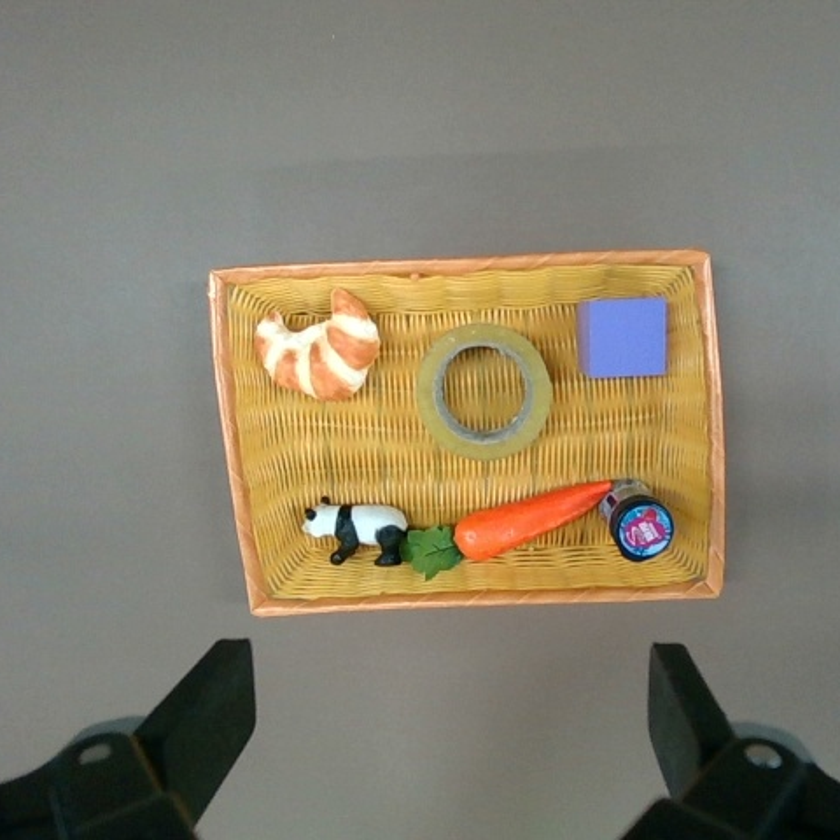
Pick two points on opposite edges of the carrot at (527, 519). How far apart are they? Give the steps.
True size: about 13.5 cm
Edge pixels: (456, 544), (604, 494)
Apparent size = sqrt((604 - 456)^2 + (544 - 494)^2) = 156 px
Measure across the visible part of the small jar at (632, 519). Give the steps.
True size: about 4.4 cm
Edge pixels: (611, 531), (661, 505)
Apparent size = sqrt((661 - 611)^2 + (531 - 505)^2) = 56 px
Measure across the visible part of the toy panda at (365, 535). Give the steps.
True size: about 8.8 cm
Edge pixels: (302, 527), (401, 541)
Apparent size = sqrt((401 - 302)^2 + (541 - 527)^2) = 100 px
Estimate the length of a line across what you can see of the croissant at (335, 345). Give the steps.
True size: about 9.7 cm
Edge pixels: (268, 372), (377, 330)
Apparent size = sqrt((377 - 268)^2 + (372 - 330)^2) = 117 px
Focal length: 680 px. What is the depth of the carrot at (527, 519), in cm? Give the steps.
Distance from the camera = focal length * true size / apparent size = 680 * 13.5 / 156 = 58.8 cm
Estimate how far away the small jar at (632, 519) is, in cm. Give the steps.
Distance from the camera = focal length * true size / apparent size = 680 * 4.4 / 56 = 53.4 cm
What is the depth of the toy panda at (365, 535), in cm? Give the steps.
Distance from the camera = focal length * true size / apparent size = 680 * 8.8 / 100 = 59.8 cm
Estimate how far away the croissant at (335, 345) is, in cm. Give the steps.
Distance from the camera = focal length * true size / apparent size = 680 * 9.7 / 117 = 56.4 cm
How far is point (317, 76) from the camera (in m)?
0.569
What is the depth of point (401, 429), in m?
0.605
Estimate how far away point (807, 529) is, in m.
0.623
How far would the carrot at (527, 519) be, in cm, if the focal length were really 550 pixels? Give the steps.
Distance from the camera = focal length * true size / apparent size = 550 * 13.5 / 156 = 47.6 cm
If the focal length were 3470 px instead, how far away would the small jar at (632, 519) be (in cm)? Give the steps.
Distance from the camera = focal length * true size / apparent size = 3470 * 4.4 / 56 = 272.6 cm
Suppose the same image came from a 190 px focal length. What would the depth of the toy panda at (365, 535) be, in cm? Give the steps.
Distance from the camera = focal length * true size / apparent size = 190 * 8.8 / 100 = 16.7 cm
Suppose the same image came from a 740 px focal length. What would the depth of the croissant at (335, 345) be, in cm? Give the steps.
Distance from the camera = focal length * true size / apparent size = 740 * 9.7 / 117 = 61.4 cm
